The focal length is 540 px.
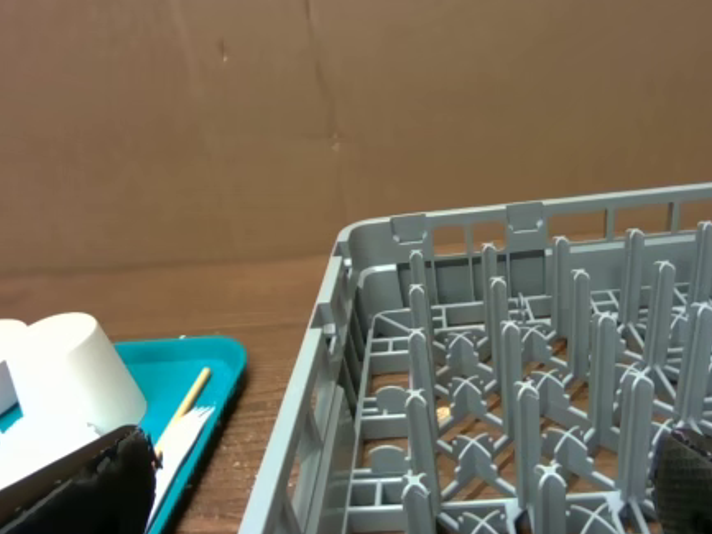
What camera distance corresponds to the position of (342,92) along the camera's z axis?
0.57 meters

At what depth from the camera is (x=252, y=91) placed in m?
0.58

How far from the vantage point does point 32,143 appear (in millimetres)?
661

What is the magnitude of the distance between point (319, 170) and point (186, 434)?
1.088 ft

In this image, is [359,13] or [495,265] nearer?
[495,265]

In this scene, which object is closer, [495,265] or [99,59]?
[495,265]

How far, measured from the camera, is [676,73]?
0.50 m

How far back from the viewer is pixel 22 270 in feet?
2.47

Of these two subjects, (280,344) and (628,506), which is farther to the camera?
(280,344)

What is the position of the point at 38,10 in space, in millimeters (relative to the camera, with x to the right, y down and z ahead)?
(-332, -270, 585)

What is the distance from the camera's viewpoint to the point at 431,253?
16.99 inches

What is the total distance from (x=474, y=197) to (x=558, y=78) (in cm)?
15.3

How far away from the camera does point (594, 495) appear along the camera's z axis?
267mm

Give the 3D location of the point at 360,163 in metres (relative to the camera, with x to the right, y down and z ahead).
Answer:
(0.007, -0.117, 0.601)

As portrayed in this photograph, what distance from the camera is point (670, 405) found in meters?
0.31

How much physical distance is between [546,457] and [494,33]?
402 millimetres

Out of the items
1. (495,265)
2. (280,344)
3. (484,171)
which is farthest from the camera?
(484,171)

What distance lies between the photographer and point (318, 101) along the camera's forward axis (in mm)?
577

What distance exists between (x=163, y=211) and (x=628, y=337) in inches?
21.14

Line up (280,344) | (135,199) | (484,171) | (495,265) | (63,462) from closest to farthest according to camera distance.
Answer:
(63,462)
(495,265)
(280,344)
(484,171)
(135,199)

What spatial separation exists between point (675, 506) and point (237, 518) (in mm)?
293

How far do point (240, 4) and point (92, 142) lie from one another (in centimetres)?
24.6

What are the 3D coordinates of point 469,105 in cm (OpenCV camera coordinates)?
(12.1, -17.0, 55.1)
